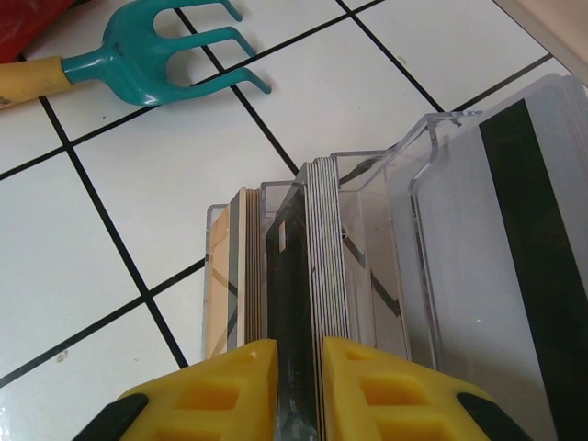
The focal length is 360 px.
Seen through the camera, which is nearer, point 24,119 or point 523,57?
point 24,119

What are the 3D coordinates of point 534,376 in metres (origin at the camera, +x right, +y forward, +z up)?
(0.053, 0.079, -0.033)

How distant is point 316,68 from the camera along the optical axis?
22.9 cm

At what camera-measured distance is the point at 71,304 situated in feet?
0.568

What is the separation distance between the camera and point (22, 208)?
0.188 metres

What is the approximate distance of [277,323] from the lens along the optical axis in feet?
0.391

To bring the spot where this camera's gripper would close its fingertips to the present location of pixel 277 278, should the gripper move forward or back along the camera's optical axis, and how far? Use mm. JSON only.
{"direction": "forward", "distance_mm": 34}

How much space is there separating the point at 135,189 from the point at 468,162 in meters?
0.164

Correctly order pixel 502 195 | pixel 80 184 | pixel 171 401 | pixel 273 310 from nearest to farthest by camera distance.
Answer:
pixel 171 401, pixel 502 195, pixel 273 310, pixel 80 184

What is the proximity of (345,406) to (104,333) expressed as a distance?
0.485 feet

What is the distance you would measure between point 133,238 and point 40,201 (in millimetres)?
55

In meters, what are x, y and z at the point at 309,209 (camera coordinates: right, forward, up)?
(0.005, 0.113, 0.004)

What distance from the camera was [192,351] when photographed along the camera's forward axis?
16.9cm

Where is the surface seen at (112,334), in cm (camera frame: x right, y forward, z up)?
(-8.5, 17.0, -5.2)

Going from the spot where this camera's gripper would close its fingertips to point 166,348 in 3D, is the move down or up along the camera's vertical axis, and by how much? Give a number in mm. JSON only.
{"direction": "down", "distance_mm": 24}

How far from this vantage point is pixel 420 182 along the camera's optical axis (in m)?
0.113

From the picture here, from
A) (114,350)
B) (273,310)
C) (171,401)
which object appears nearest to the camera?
(171,401)

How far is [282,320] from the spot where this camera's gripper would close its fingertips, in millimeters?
27

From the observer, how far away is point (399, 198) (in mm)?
119

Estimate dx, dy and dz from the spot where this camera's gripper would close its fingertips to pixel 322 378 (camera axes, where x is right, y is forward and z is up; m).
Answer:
(0.006, 0.004, -0.007)

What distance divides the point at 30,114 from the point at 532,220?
9.80 inches

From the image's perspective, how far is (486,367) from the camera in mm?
89

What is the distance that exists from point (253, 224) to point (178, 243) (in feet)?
0.244

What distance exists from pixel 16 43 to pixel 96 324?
0.575 ft

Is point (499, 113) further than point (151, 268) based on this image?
No

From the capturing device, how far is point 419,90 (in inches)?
8.98

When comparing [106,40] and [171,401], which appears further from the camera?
[106,40]
